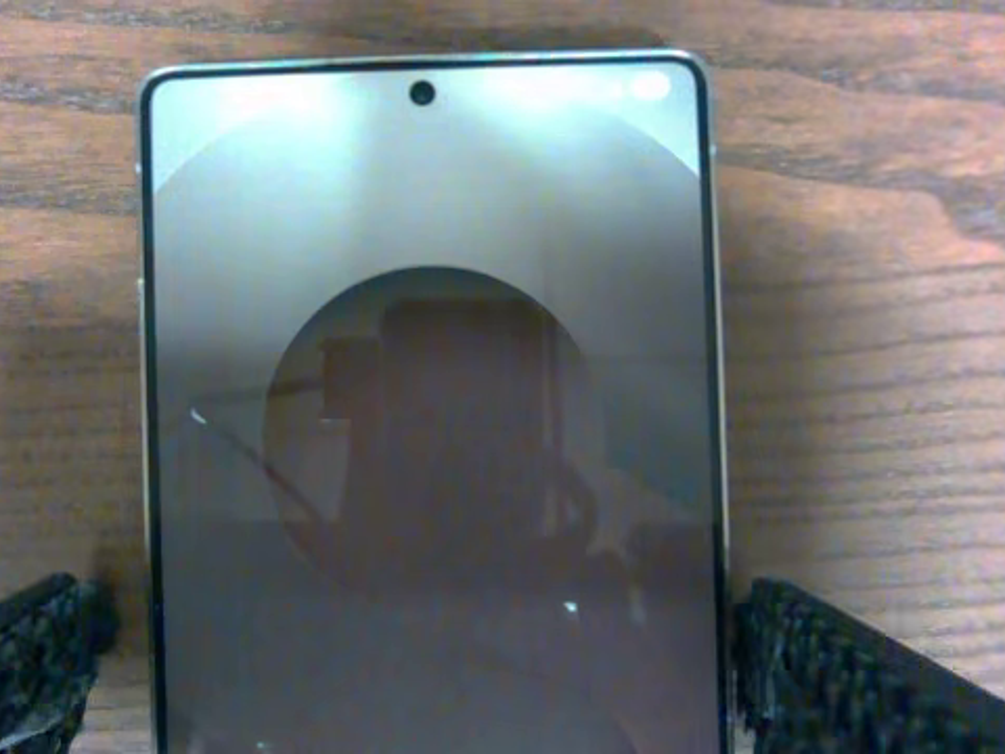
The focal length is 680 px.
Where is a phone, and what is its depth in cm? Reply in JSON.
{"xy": [432, 367], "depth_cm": 9.2}
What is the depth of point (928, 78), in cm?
10.1
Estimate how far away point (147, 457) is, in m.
0.092
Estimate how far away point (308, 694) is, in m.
0.091
